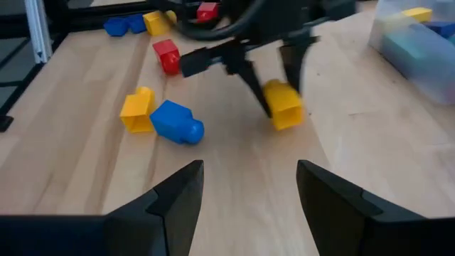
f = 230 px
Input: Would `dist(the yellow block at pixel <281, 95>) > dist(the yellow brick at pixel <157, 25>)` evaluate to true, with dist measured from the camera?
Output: no
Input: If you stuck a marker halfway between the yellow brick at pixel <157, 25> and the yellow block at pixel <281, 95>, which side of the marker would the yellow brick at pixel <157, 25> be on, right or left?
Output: left
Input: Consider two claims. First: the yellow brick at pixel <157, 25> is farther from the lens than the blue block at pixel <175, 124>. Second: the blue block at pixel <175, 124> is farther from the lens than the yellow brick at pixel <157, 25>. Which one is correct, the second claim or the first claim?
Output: the first claim
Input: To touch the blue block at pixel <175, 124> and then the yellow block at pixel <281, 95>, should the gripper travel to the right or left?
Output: right
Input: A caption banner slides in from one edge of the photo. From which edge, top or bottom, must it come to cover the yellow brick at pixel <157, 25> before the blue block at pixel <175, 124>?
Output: top
